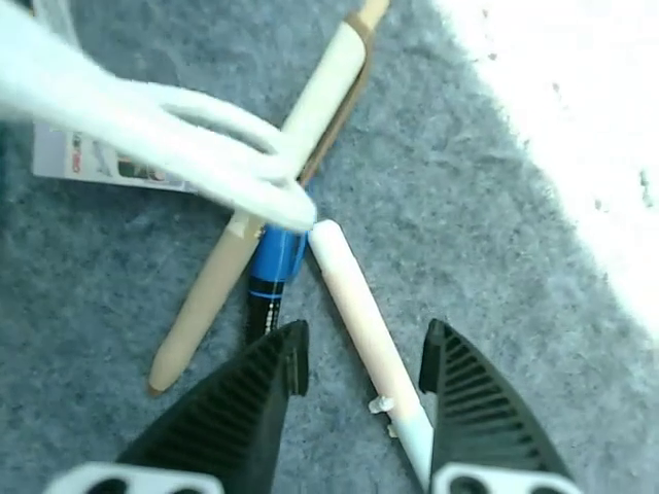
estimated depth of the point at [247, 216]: 5.3 inches
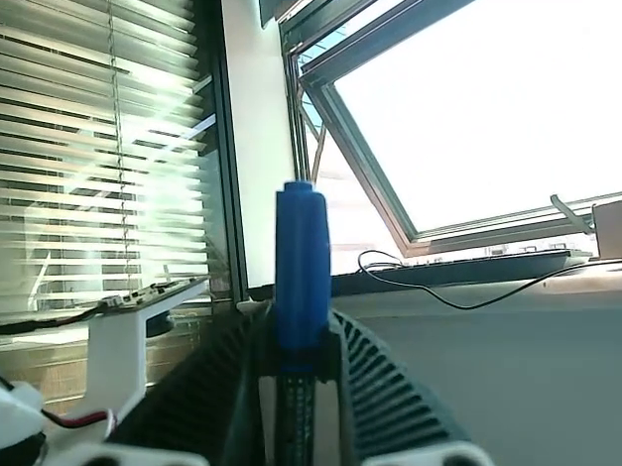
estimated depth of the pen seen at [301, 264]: 4.5 inches
